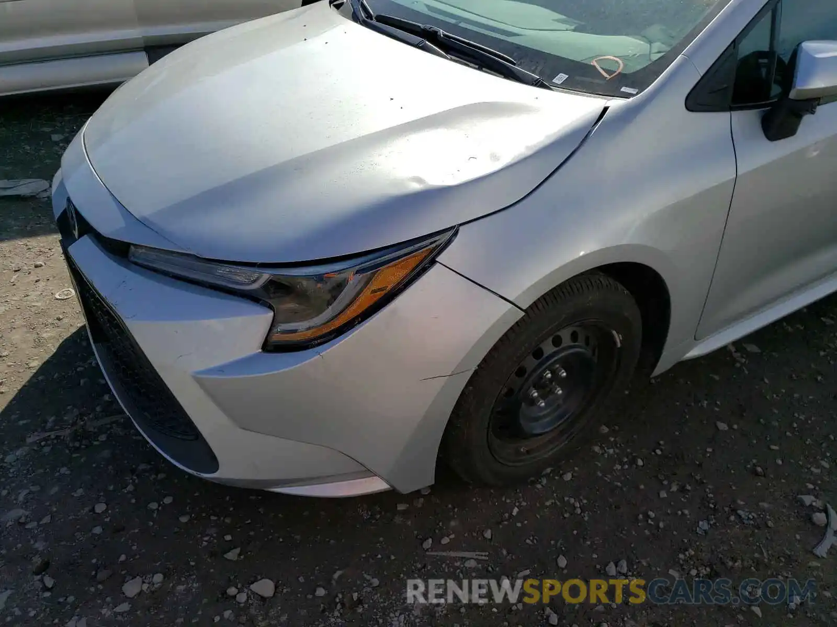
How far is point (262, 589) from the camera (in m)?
1.959
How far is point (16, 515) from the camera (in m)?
2.135
